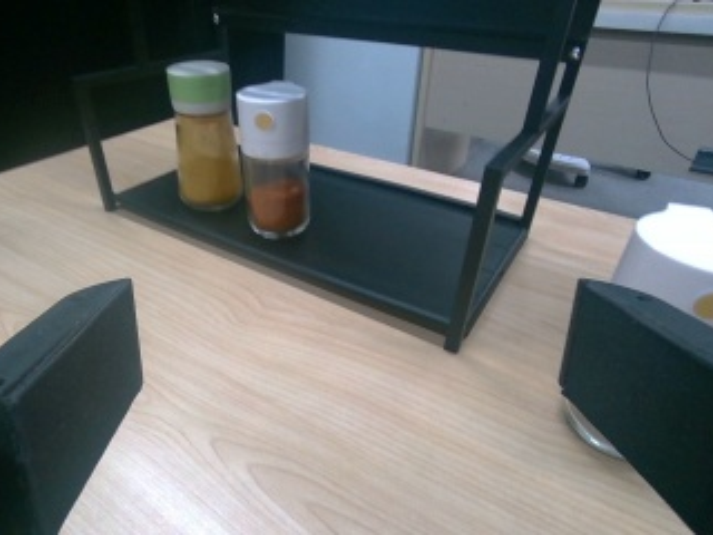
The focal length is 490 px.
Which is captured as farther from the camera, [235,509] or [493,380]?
[493,380]

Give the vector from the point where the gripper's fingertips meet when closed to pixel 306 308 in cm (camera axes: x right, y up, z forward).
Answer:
(-3.9, -2.5, 28.4)

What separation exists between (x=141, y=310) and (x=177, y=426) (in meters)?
0.128

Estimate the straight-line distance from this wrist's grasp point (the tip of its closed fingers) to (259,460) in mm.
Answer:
196

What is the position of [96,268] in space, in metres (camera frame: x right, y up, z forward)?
(-0.239, -0.001, 0.423)

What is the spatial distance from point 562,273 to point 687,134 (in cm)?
122.4

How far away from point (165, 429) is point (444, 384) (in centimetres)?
18.3

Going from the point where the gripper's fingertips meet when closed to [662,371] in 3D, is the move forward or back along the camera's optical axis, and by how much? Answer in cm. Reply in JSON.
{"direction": "back", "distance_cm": 3.9}

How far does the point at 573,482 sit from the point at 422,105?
1.570 metres

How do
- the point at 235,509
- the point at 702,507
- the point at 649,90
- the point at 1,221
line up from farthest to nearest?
1. the point at 649,90
2. the point at 1,221
3. the point at 235,509
4. the point at 702,507

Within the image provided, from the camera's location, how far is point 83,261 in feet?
1.414

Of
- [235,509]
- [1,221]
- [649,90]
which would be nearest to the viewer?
[235,509]

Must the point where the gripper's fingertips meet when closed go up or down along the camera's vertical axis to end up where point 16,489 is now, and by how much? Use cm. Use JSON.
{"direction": "down", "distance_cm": 2.0}

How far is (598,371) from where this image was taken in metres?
0.088

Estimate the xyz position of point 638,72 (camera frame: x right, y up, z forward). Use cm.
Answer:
(76.0, 53.0, 139.1)

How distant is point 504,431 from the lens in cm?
30.5

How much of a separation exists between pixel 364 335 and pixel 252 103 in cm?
20.7

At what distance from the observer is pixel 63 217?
50.2cm

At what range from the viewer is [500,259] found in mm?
451

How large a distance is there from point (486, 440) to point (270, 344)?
16.0 cm

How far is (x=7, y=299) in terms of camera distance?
0.376 meters

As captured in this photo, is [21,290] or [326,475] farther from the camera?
[21,290]

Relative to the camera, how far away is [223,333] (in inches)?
14.24

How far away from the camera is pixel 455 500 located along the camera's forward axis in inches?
10.35

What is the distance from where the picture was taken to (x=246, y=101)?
39.0 centimetres

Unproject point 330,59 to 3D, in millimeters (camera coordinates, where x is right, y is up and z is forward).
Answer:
(-94, 741, 1719)

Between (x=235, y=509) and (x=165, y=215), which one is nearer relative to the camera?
(x=235, y=509)
